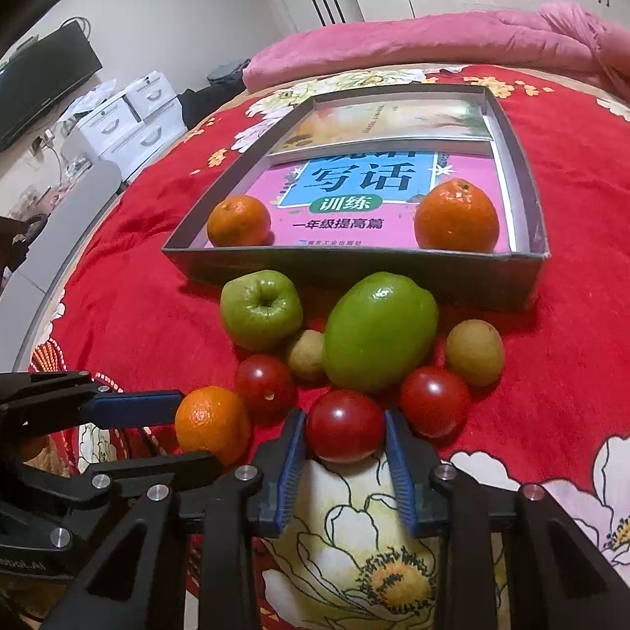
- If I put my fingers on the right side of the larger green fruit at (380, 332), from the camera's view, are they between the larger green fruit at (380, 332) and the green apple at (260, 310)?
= no
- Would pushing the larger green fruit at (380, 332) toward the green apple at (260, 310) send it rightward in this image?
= no
